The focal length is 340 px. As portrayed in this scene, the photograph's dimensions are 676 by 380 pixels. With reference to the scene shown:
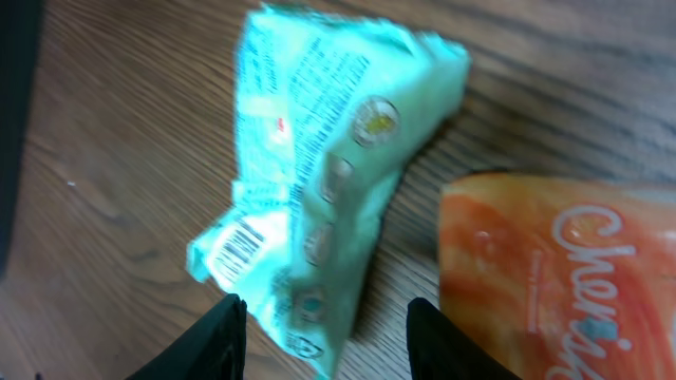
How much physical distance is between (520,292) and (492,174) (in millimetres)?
42

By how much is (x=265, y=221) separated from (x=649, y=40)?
0.396 feet

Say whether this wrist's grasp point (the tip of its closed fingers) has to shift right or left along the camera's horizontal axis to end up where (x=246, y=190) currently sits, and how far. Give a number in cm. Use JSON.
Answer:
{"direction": "left", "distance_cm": 3.3}

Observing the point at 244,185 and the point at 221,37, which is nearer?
the point at 244,185

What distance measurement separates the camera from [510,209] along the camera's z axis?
0.252 ft

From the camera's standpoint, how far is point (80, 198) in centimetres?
23.8

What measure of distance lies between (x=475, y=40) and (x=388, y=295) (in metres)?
0.09

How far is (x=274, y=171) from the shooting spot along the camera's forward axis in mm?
117

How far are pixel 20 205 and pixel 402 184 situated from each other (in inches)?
13.39

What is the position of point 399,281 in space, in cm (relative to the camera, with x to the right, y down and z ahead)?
(2.3, 3.3, 12.4)

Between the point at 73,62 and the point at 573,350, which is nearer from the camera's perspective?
the point at 573,350

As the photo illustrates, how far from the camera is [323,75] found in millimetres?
90

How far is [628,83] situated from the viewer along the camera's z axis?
88 mm

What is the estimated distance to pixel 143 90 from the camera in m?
0.19

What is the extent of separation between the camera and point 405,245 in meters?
0.12

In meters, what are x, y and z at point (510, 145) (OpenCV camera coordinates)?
(0.053, -0.013, 0.103)

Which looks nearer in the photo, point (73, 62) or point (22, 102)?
point (73, 62)

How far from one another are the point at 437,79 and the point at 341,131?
0.094ft

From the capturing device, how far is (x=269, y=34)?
0.10 m

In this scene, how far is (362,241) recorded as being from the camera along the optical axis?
4.45 inches

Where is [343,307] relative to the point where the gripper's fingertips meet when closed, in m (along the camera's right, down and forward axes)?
(0.003, 0.005, 0.019)

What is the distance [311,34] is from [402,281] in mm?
87

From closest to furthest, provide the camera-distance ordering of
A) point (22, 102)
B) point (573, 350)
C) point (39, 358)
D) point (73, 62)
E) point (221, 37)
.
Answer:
point (573, 350)
point (221, 37)
point (73, 62)
point (22, 102)
point (39, 358)

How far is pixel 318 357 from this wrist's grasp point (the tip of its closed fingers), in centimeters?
2.3

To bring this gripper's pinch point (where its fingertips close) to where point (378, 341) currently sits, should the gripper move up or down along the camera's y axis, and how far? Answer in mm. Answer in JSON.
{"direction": "down", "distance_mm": 23}

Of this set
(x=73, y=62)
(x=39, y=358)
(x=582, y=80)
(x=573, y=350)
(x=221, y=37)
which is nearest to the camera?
(x=573, y=350)

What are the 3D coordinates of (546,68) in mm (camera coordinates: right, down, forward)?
(61, -35, 97)
